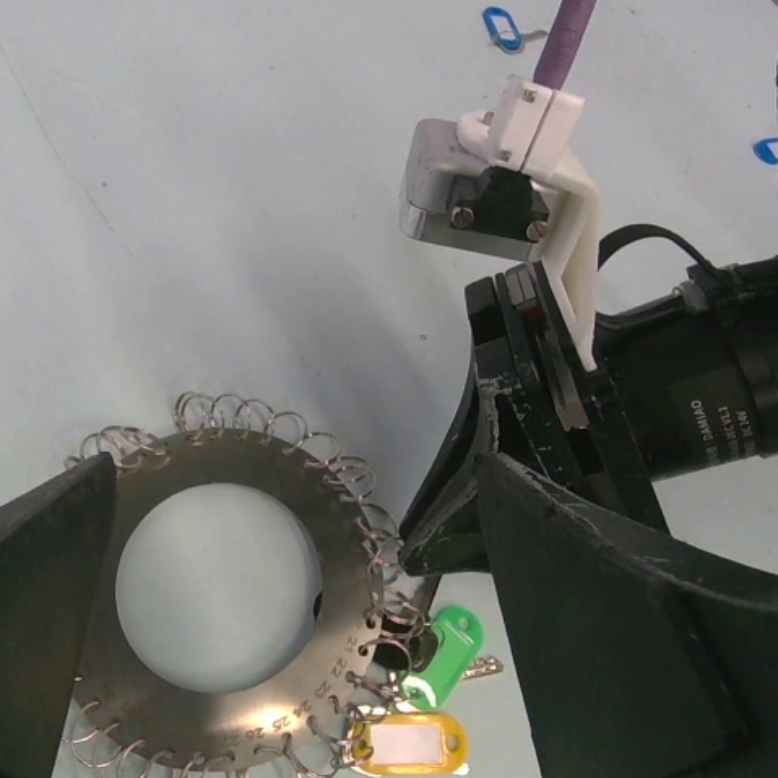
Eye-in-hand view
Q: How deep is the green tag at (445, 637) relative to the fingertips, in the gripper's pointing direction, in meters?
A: about 0.014 m
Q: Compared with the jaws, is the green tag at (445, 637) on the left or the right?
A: right
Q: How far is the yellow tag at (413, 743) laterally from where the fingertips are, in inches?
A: 1.9 in to the right
